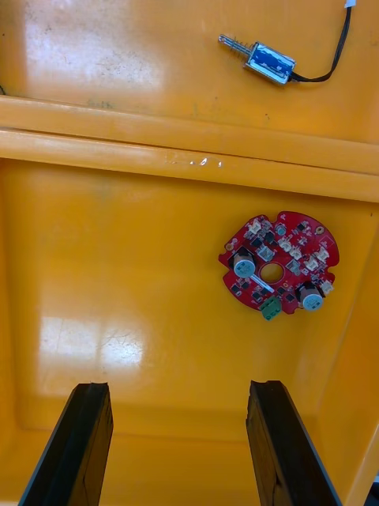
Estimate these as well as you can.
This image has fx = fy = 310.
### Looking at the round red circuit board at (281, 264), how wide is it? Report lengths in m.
0.091 m

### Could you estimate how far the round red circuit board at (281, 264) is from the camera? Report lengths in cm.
24.6 cm

